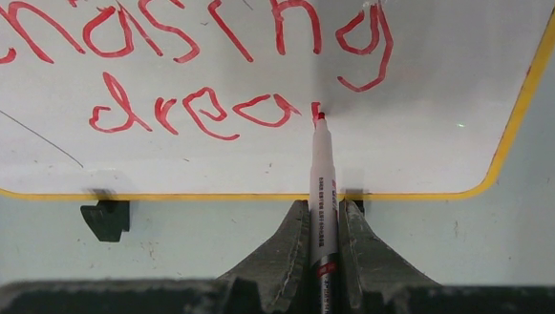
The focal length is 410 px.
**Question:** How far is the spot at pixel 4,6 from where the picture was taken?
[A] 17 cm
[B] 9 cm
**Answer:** A

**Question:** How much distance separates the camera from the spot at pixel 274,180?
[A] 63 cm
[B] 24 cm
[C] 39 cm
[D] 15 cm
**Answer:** B

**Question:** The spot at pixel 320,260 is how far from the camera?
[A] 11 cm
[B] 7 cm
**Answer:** A

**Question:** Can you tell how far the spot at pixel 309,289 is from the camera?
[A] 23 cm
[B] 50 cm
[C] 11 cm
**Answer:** C

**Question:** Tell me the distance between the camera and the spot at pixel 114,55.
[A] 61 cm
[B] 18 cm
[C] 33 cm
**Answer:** B

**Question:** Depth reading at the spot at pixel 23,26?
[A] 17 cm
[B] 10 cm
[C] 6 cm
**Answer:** A

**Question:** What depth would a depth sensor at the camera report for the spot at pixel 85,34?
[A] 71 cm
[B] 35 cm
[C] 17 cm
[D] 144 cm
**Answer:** C

